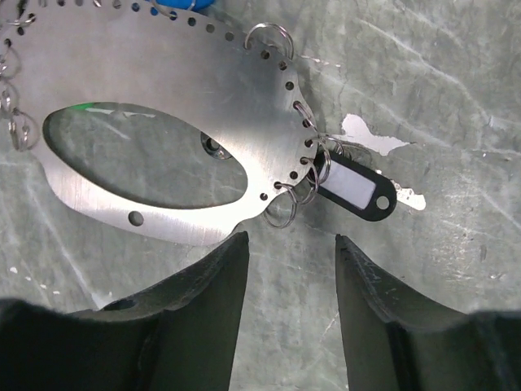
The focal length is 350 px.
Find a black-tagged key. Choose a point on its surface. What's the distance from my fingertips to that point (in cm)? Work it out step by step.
Where the fingertips would meet: pixel (291, 239), depth ~ 14.9 cm
Black-tagged key: pixel (356, 187), depth ~ 16.6 cm
Ahead = object depth - fingertip depth = 16.6 - 14.9 = 1.7 cm
Right of the fingertips ~ 3.0 cm
Down from the fingertips ~ -2.2 cm
Total distance = sqrt(ahead**2 + right**2 + down**2) = sqrt(1.7**2 + 3.0**2 + (-2.2)**2) = 4.1 cm
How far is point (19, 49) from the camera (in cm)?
18.6
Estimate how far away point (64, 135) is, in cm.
19.4
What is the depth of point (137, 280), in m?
0.203
